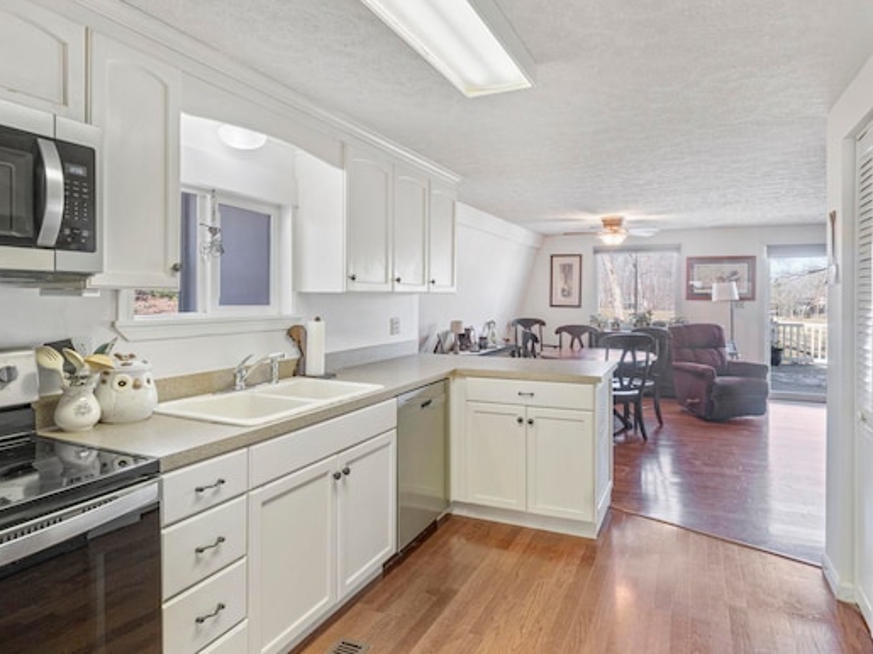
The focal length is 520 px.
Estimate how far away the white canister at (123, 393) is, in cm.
170.0
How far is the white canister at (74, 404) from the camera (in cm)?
160.1
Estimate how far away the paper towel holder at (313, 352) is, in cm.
270.1
